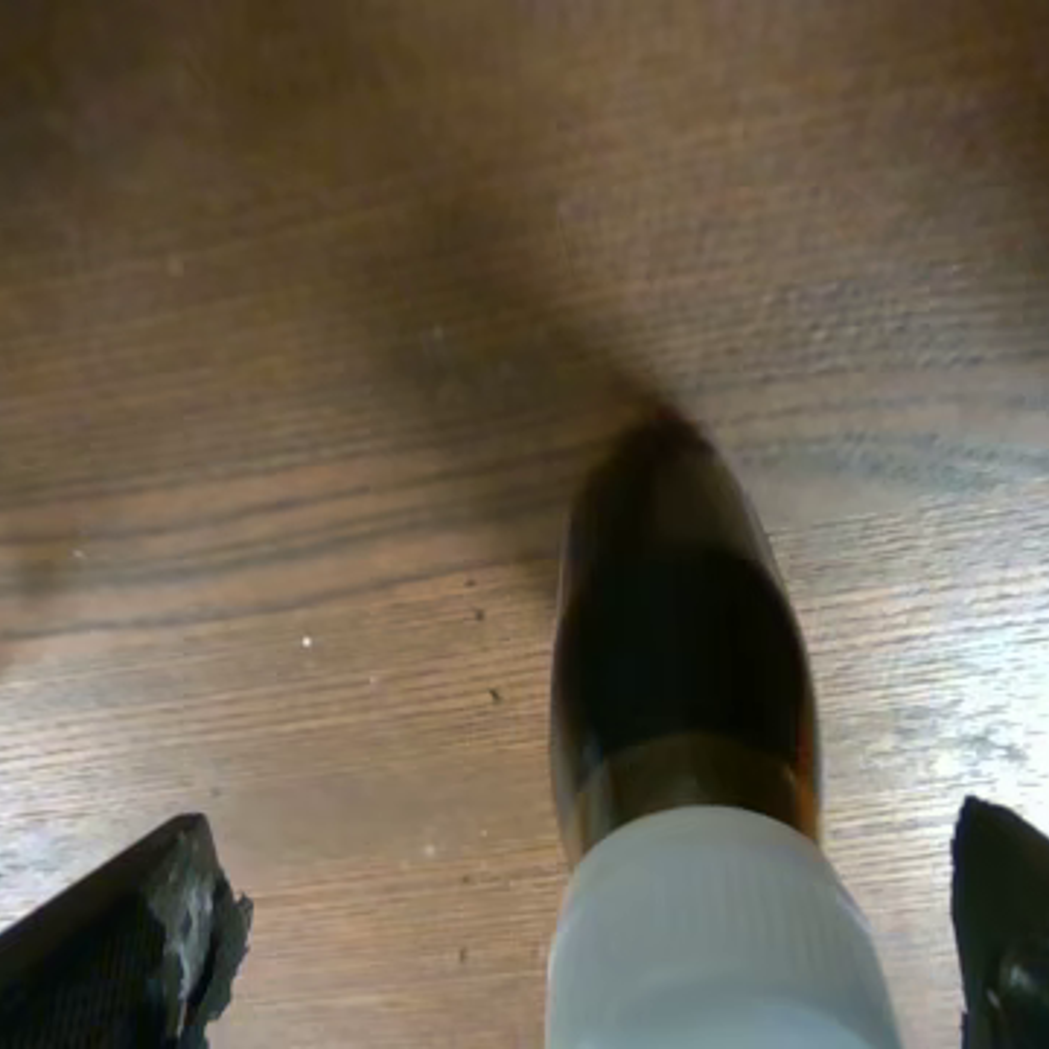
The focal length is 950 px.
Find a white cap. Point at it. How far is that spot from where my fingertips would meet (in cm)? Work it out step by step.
Where the fingertips would meet: pixel (546, 868), depth: about 9.5 cm
White cap: pixel (715, 948), depth: about 7.3 cm
Ahead = object depth - fingertip depth = 7.3 - 9.5 = -2.2 cm
Right of the fingertips: about 1.3 cm
Down from the fingertips: about -0.2 cm
Straight-line distance = sqrt(ahead^2 + right^2 + down^2) = sqrt((-2.2)^2 + 1.3^2 + (-0.2)^2) = 2.6 cm
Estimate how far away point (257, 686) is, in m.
0.193
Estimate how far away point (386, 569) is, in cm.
18.2
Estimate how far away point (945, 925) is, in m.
0.205
